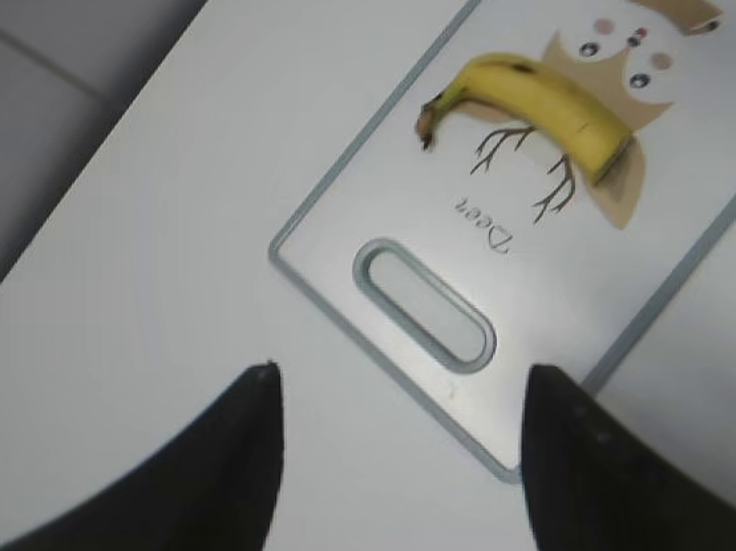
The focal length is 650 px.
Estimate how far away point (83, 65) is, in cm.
51.3
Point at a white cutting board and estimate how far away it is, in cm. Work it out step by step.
Position in the image: (561, 283)
Opposite edges: (440, 40), (690, 247)
Size in pixels = √((690 − 440)² + (247 − 40)²) = 325 px
Physical size ≈ 21.4 cm
Depth = focal length × physical size / size in pixels = 650 × 21.4 / 325 = 42.8 cm
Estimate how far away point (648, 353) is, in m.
0.385
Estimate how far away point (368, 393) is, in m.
0.428
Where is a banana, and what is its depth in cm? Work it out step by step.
Position in the image: (516, 84)
Opposite edges: (438, 94), (631, 135)
Size in pixels = √((631 − 438)² + (135 − 94)²) = 197 px
Physical size ≈ 12.4 cm
Depth = focal length × physical size / size in pixels = 650 × 12.4 / 197 = 40.9 cm
